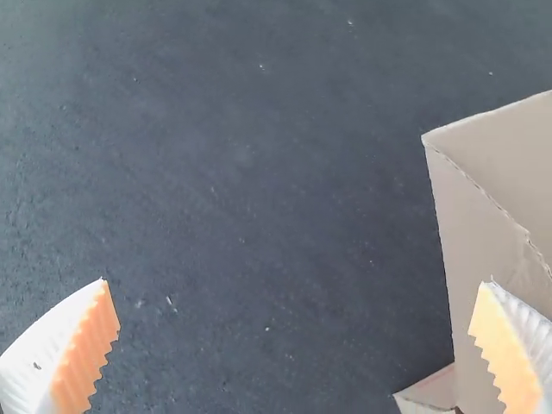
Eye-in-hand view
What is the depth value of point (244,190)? around 11.8 inches
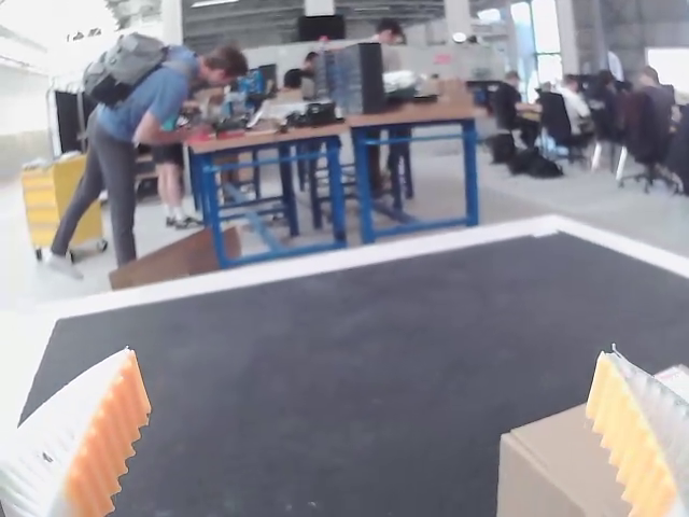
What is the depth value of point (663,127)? around 204.6 inches
